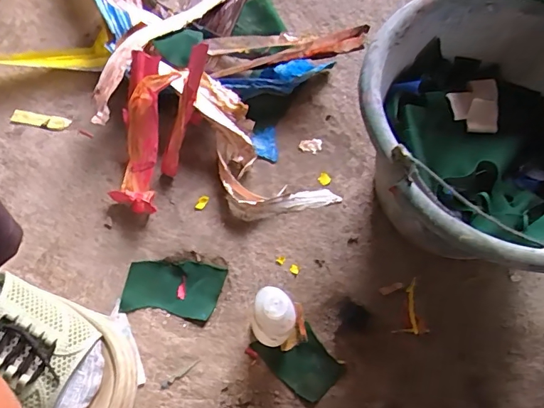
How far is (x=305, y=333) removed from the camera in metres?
0.426

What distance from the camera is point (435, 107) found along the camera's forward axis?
42.4cm

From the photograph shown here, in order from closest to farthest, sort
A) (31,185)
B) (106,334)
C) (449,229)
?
(449,229) < (106,334) < (31,185)

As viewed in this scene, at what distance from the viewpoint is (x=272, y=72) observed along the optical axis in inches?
20.93

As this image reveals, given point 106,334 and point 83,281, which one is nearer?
point 106,334

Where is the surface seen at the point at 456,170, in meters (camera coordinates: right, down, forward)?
(0.171, -0.031, 0.420)

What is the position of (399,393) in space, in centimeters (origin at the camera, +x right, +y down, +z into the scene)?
(11.6, 17.2, 41.2)

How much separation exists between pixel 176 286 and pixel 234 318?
2.70 inches

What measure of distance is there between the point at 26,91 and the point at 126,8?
0.151 m

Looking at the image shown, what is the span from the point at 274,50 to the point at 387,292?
0.295 metres

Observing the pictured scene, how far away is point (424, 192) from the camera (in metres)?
0.328

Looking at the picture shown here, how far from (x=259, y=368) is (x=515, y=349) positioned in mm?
247

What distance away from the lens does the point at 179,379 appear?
0.406 meters

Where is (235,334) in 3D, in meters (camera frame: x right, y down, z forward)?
(-0.035, 0.123, 0.429)

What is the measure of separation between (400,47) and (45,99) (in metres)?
0.392

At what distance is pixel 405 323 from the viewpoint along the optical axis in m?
0.438

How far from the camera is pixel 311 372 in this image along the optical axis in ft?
1.365

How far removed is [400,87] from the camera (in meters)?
0.427

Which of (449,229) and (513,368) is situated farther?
(513,368)

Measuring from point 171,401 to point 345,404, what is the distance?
0.505ft

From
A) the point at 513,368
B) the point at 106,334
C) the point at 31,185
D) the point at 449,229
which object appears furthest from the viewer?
the point at 31,185

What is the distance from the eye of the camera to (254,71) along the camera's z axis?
0.536 meters

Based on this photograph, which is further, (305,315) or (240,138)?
(240,138)
